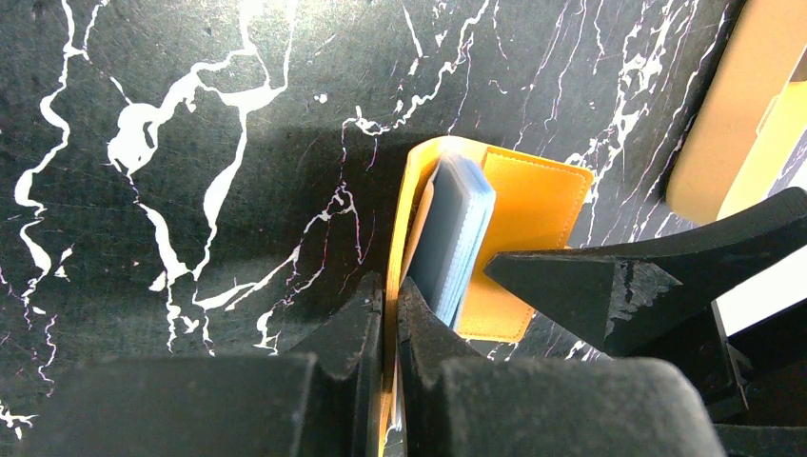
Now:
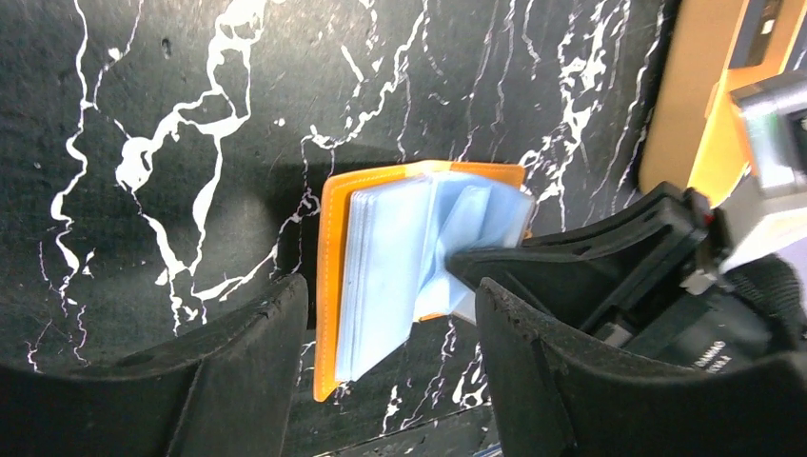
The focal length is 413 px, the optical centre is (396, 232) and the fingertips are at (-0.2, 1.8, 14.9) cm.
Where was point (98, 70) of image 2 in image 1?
[92, 4]
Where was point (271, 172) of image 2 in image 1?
[303, 160]
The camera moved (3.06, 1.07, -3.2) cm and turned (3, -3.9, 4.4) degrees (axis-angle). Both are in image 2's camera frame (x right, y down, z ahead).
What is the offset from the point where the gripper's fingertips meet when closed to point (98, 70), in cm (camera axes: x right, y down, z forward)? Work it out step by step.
Same point in image 1: (92, 4)
Lens distortion: small
Without the rotation = (92, 4) rotated by (-3, 3.9, -4.4) degrees = (126, 62)
Parallax in x = 126 - 98 = 28 px
Pixels from centre = 126 - 396 = -270 px
Depth = (focal length × move right - pixels from centre × move ahead) / parallax = (413 × 3.06 - (-270) × (-3.2)) / 28 = (1263.78 - 864) / 28 = 399.78 / 28 = 14.3 cm
Right of the camera = (x - centre x) × depth / focal length = (98 - 396) × 14.3 / 413 = -10.3 cm
Down from the camera = (y - centre y) × depth / focal length = (70 - 232) × 14.3 / 413 = -5.6 cm
Offset = (right, down, depth) - fingertips = (-10.3, -5.6, 14.3) - (-0.2, 1.8, 14.9) = (-10.1, -7.4, -0.6) cm
If I closed now, would that point be between the fingertips? no
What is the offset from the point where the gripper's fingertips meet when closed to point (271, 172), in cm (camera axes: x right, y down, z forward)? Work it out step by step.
Same point in image 1: (303, 160)
Lens distortion: small
Without the rotation = (303, 160) rotated by (-3, 3.9, -4.4) degrees = (328, 189)
Parallax in x = 328 - 271 = 57 px
Pixels from centre = 328 - 396 = -68 px
Depth = (focal length × move right - pixels from centre × move ahead) / parallax = (413 × 3.06 - (-68) × (-3.2)) / 57 = (1263.78 - 217.6) / 57 = 1046.18 / 57 = 18.4 cm
Right of the camera = (x - centre x) × depth / focal length = (271 - 396) × 18.4 / 413 = -5.6 cm
Down from the camera = (y - centre y) × depth / focal length = (172 - 232) × 18.4 / 413 = -2.7 cm
Offset = (right, down, depth) - fingertips = (-5.6, -2.7, 18.4) - (-0.2, 1.8, 14.9) = (-5.4, -4.5, 3.5) cm
If I closed now, would that point be between the fingertips? no
